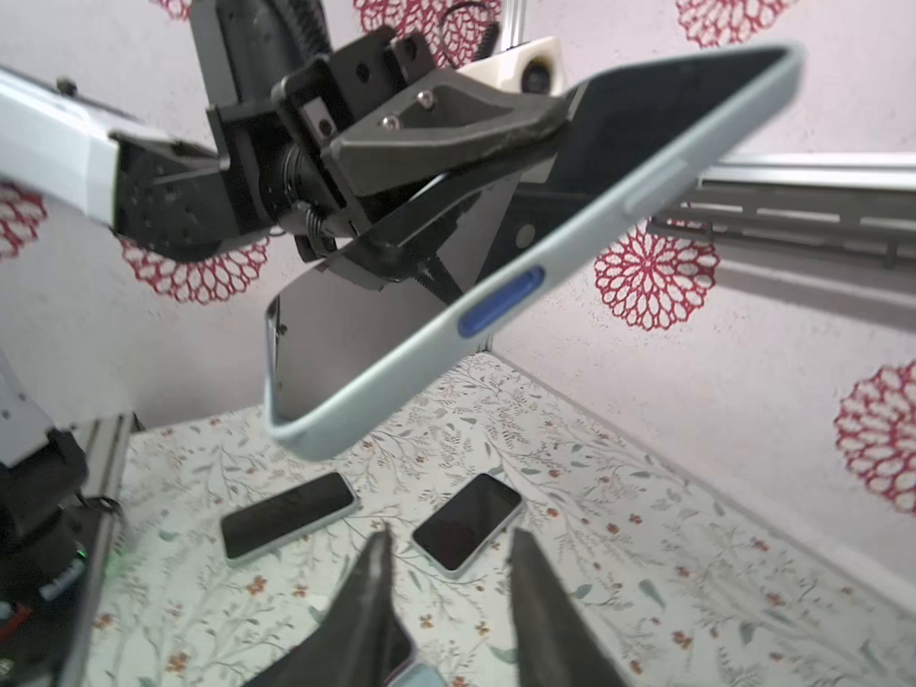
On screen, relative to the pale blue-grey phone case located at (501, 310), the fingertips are lower.
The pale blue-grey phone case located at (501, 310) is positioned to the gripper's right.
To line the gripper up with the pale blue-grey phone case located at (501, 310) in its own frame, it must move 2 inches up.
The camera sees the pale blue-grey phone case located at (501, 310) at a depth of 3 inches.
